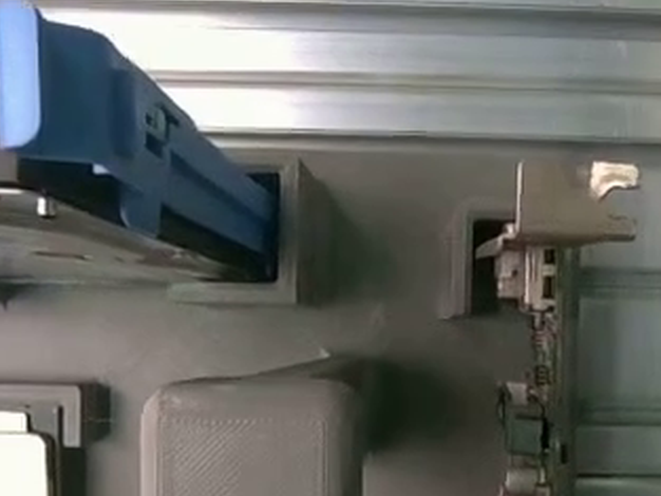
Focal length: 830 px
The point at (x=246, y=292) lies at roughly 8 inches from the camera.
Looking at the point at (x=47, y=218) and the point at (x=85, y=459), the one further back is the point at (x=85, y=459).
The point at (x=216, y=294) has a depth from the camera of 8 inches.
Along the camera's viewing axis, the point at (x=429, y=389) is 10 inches out.
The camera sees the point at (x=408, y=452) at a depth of 10 inches.
